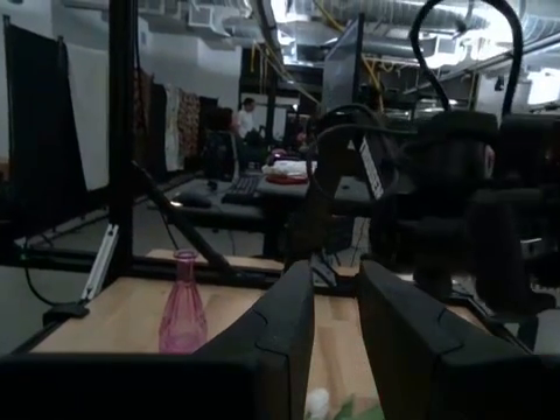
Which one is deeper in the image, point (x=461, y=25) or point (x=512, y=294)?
point (x=461, y=25)
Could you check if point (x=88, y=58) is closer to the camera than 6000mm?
Yes.
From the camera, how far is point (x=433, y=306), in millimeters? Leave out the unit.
74
